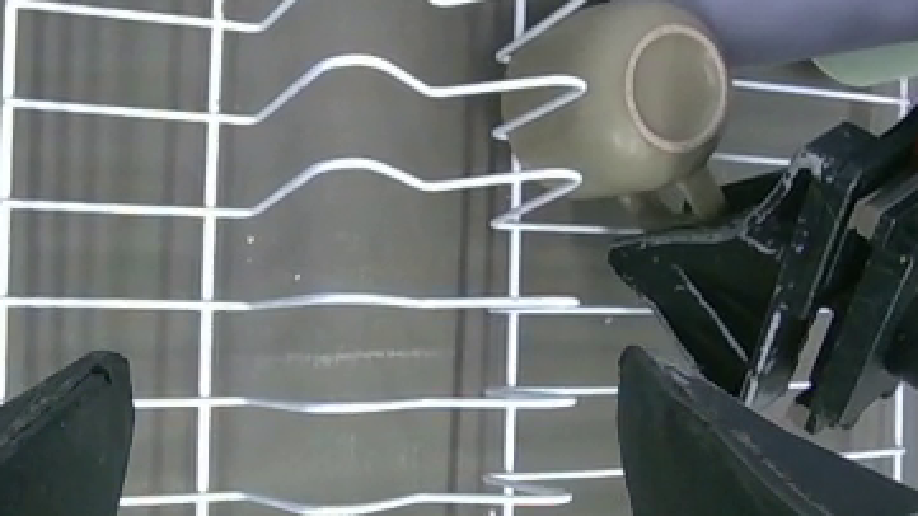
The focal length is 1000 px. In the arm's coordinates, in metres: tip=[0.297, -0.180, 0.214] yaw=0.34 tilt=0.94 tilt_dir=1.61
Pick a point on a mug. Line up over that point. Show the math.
Mug: pixel (642, 130)
Spot straight below the gripper: (157, 307)
Offset right in the picture ≈ 0.136 m
Offset up in the picture ≈ 0.056 m
Picture right, in the arm's axes = (cos(yaw), sin(yaw)) = (cos(0.34), sin(0.34)) = (0.943, 0.333)
Picture up, in the arm's axes = (-sin(yaw), cos(yaw)) = (-0.333, 0.943)
Move = offset right * picture right + offset up * picture up = 0.136 * (0.943, 0.333) + 0.056 * (-0.333, 0.943) = (0.110, 0.098) m
Goal = tip + move = (0.297, -0.180) + (0.110, 0.098) = (0.407, -0.082) m
Distance to move = sqrt(0.110^2 + 0.098^2) = 0.147 m
Lined up before moving (within 0.02 m)? 0.147 >= 0.02, so no
